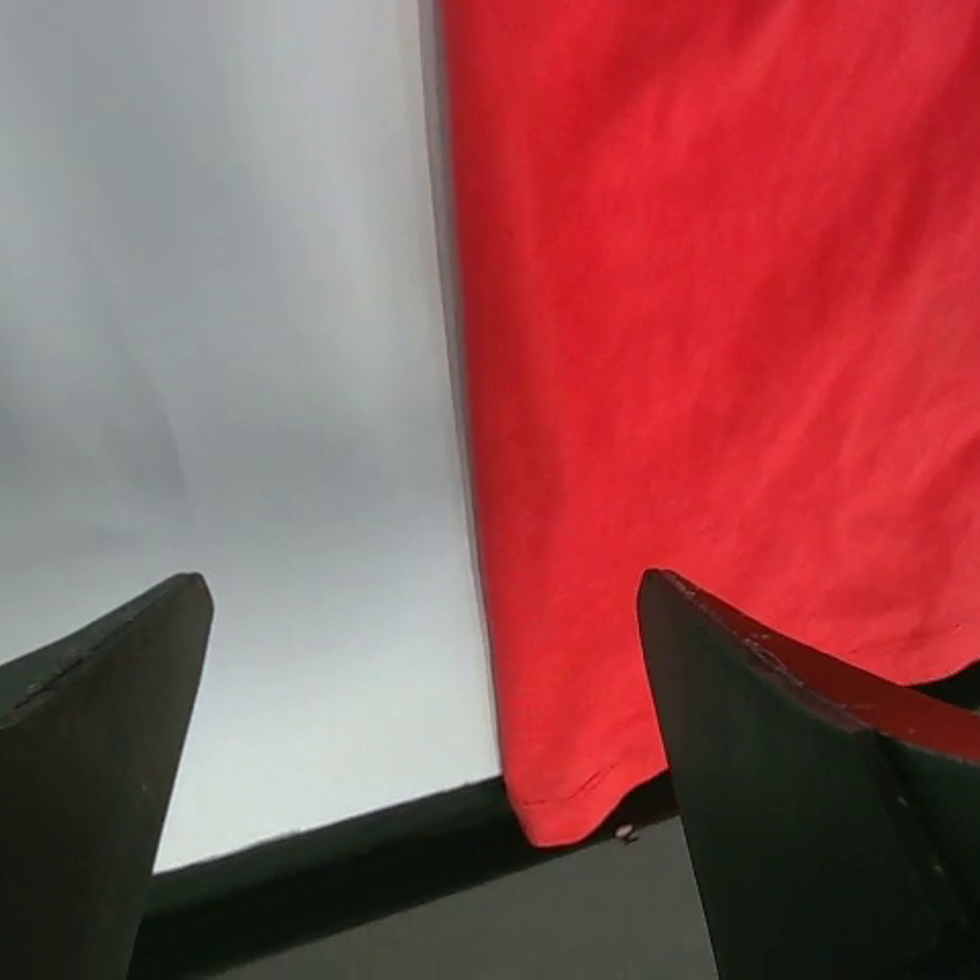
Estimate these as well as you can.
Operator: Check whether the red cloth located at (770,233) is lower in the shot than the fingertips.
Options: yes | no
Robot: no
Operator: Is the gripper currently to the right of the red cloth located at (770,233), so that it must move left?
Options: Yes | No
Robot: No
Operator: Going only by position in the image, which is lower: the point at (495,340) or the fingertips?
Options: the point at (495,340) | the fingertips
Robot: the fingertips
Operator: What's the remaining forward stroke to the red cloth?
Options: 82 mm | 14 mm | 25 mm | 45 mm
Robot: 82 mm
